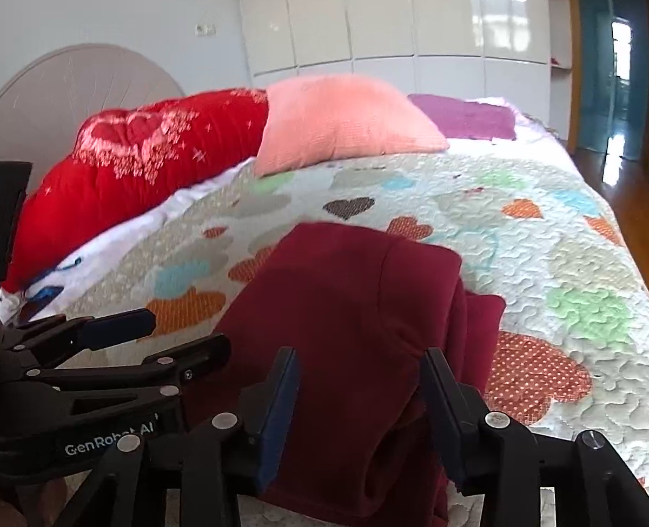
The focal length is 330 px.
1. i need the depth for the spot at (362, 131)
Around 65.2 cm
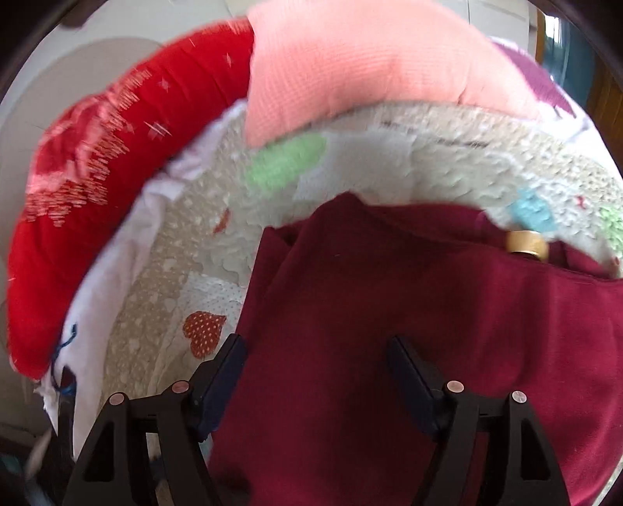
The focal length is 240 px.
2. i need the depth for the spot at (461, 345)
Around 10.3 cm
